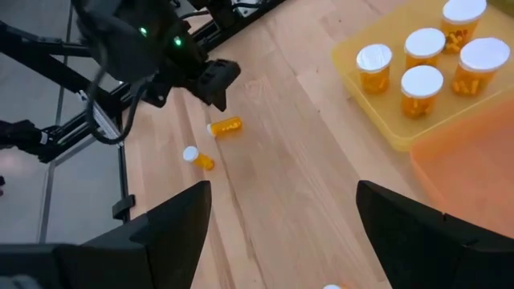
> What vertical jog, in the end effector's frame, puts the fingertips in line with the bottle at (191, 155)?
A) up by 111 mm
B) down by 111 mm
B
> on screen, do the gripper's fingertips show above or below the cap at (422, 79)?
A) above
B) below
B
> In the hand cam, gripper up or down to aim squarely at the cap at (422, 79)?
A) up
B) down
A
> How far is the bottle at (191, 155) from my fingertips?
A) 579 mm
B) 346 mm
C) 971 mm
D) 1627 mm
B
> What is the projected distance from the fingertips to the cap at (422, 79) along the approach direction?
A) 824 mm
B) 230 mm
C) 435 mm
B
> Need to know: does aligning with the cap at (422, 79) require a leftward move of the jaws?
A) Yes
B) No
B
